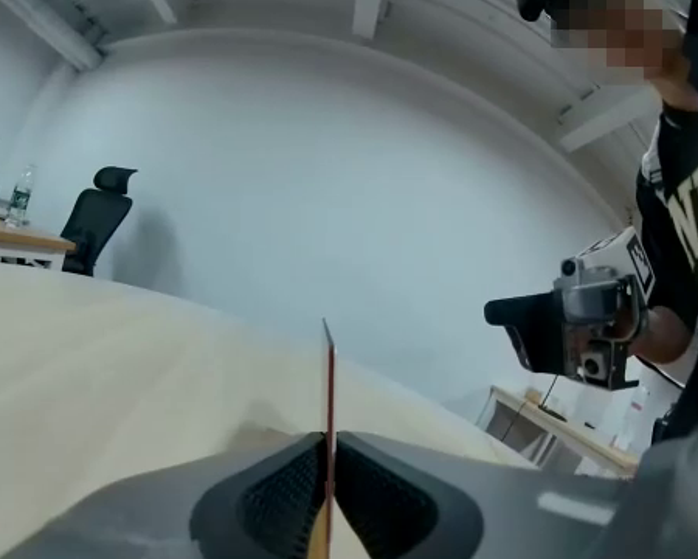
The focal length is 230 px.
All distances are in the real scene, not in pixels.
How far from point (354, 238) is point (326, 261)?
201 mm

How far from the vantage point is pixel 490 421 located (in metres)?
1.392

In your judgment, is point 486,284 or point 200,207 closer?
point 200,207

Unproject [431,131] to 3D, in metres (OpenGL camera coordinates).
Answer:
(0.537, 0.953, -1.393)

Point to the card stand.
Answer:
[328,407]

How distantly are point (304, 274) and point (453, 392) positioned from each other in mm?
1185

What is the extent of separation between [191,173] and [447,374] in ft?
6.582

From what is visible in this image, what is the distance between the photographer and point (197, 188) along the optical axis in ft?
3.979

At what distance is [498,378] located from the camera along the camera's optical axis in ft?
4.595

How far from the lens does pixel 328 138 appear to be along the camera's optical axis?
51.79 inches

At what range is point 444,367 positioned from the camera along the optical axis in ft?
4.423

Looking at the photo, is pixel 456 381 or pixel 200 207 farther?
pixel 456 381

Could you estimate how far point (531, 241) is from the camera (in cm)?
146.2

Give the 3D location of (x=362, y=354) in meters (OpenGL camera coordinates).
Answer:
(0.080, -0.425, -1.285)

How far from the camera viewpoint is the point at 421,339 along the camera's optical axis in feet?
4.374

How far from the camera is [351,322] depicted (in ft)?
4.214

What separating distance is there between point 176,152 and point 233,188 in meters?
0.515
